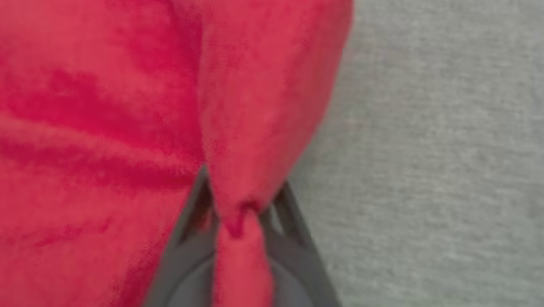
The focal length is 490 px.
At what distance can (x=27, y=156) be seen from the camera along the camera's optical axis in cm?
11.6

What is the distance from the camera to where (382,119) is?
0.12 meters

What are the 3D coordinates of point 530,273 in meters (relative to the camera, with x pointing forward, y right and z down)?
(0.102, 0.054, 0.025)

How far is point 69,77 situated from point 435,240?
0.10m

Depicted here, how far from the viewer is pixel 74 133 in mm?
120

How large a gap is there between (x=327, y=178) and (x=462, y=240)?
3.2 centimetres

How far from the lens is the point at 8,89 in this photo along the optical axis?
0.13m

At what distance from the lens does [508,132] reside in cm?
12.0

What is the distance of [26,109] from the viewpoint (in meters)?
0.12

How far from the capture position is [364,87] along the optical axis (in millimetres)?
131

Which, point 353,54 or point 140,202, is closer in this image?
point 140,202

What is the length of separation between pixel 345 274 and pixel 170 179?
0.147 ft

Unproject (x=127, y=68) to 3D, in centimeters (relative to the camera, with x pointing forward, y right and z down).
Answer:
(12.0, -3.7, -2.2)

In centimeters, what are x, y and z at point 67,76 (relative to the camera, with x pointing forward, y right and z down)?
(12.0, -5.3, -2.0)

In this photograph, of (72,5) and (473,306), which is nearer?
(473,306)

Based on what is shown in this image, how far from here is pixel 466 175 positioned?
115 millimetres

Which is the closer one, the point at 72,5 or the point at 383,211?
the point at 383,211

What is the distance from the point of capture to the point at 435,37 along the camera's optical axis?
14.0 cm

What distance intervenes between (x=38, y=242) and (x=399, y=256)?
7.9 centimetres

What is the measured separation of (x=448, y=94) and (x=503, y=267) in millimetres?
46

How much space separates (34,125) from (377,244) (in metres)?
0.09
